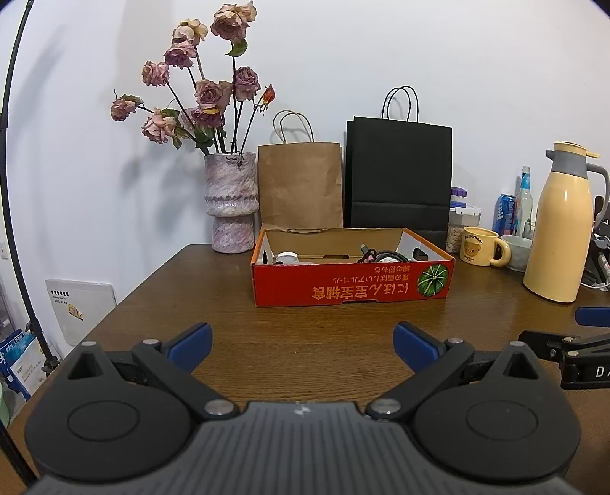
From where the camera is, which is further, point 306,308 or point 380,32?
point 380,32

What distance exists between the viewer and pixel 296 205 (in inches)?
27.42

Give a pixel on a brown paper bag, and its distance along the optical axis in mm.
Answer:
[300,186], 687 mm

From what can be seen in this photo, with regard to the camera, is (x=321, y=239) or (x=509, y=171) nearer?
(x=321, y=239)

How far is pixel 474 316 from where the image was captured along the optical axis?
39.0cm

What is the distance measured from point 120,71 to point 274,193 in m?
0.671

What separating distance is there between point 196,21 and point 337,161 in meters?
0.486

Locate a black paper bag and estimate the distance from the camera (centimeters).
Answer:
(398, 179), 63.3 centimeters

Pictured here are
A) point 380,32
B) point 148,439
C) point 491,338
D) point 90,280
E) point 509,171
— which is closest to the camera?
point 148,439

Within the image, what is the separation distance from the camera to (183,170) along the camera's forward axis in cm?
73.8

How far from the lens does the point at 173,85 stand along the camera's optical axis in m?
0.654

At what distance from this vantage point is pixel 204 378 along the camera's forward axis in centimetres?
27.8

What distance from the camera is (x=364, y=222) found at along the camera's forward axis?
2.170 ft

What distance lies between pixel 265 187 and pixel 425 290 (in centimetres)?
46.0

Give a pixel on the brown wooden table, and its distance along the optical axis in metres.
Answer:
(297, 334), 0.367 metres

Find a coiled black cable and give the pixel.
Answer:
[384,255]

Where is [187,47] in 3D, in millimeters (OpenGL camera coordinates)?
(-227, 402, -409)

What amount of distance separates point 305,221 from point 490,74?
0.773 meters

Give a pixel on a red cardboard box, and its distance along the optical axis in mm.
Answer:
[352,283], 430 mm

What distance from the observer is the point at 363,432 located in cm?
5.0

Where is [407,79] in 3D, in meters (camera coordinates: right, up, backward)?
(0.291, 0.489, -0.650)

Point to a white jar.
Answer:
(286, 257)

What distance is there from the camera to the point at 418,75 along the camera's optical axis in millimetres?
643
